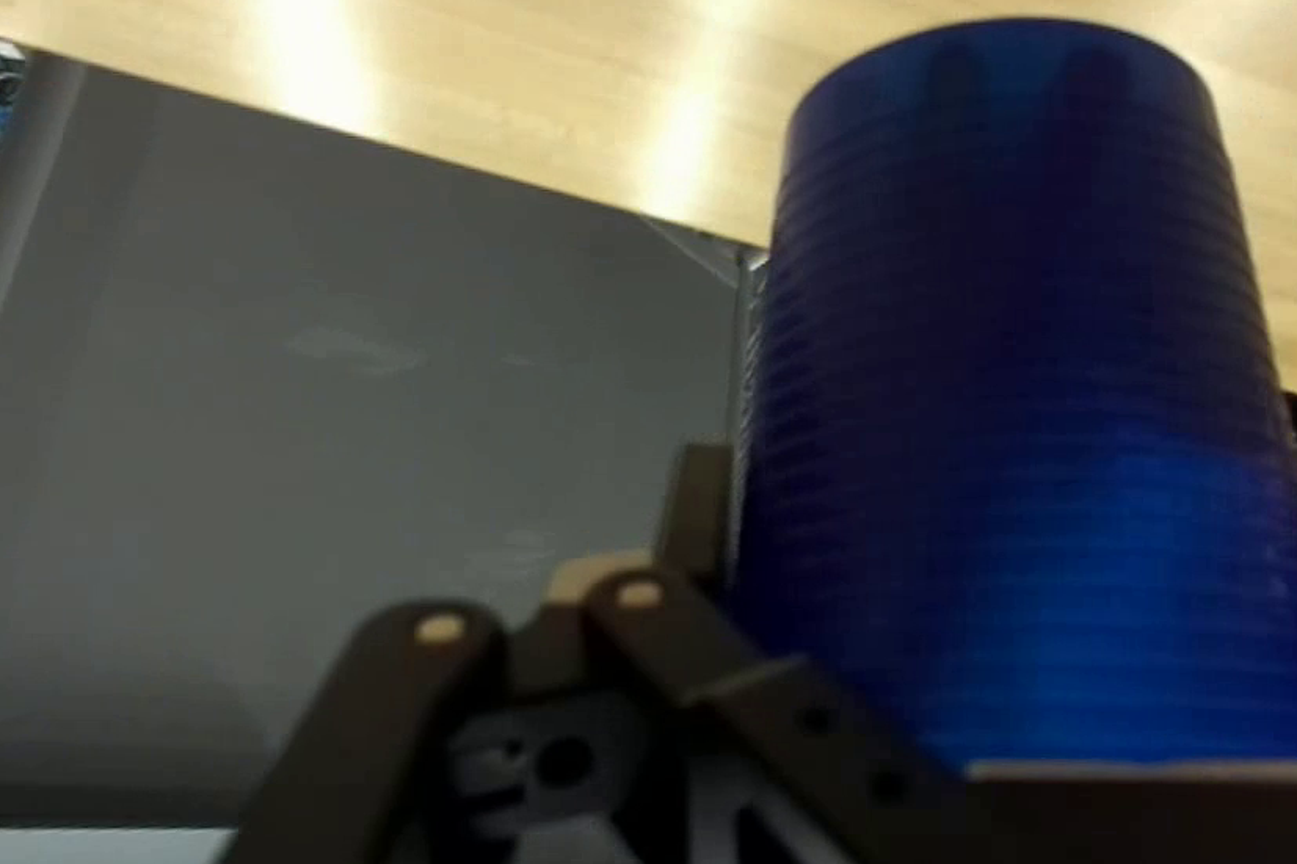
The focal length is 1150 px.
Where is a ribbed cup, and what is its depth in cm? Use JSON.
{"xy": [1026, 341], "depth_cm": 12.9}
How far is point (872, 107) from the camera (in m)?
0.15
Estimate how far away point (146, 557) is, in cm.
109.6
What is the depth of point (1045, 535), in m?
0.12
